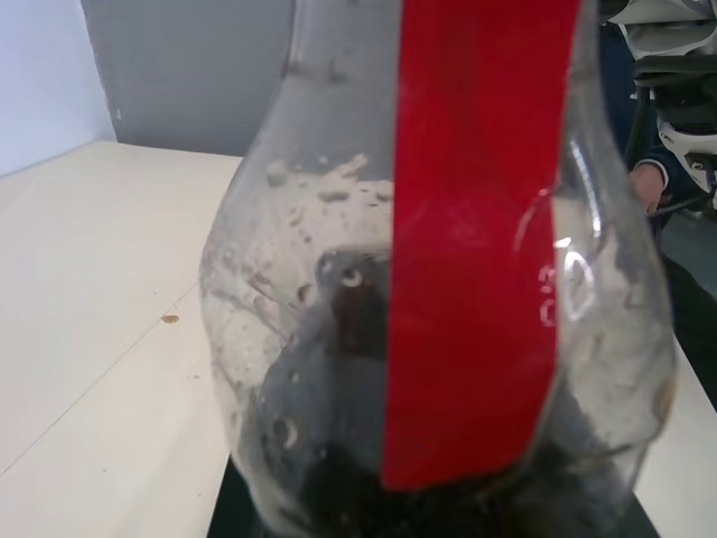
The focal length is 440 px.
The point at column 164, row 304 lies at roughly 39.6 cm from the camera.
The point at column 496, row 26 lies at roughly 11.5 cm from the camera.
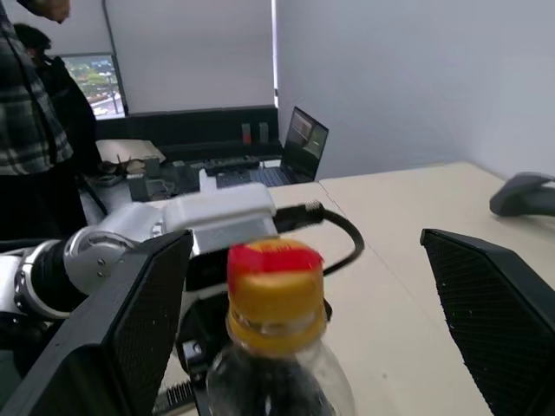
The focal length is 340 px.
The yellow-orange cap located at column 275, row 296 lies at roughly 9.1 cm from the camera.
The point at column 338, row 197 lies at roughly 67.6 cm from the camera.
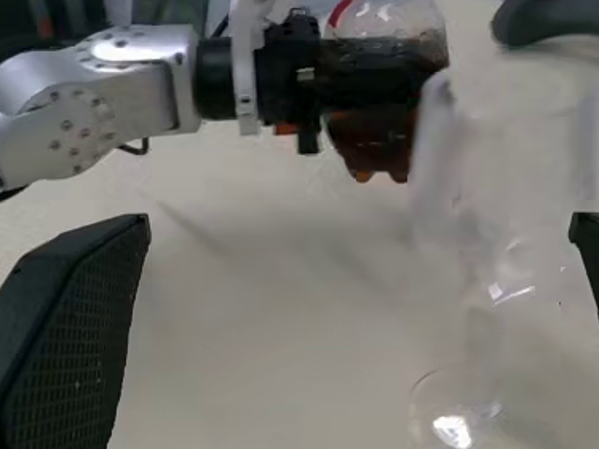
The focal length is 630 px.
The drink located at column 379, row 111 lies at roughly 34.2 cm from the camera.
The point at column 317, row 230 lies at roughly 46.5 cm from the camera.
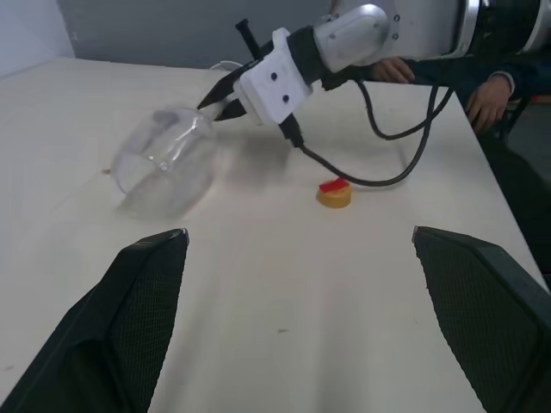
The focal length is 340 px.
The point at column 234, row 213 lies at roughly 31.9 cm from the camera.
The point at column 511, row 359 lies at roughly 6.3 cm from the camera.
